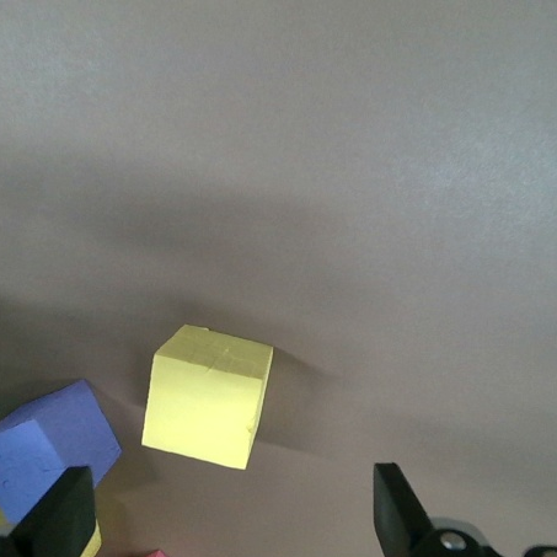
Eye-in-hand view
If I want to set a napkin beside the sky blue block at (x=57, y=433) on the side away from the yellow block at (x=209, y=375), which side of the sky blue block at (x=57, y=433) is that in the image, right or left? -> left
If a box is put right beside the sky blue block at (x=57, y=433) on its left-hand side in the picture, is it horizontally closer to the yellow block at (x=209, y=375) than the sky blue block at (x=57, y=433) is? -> no
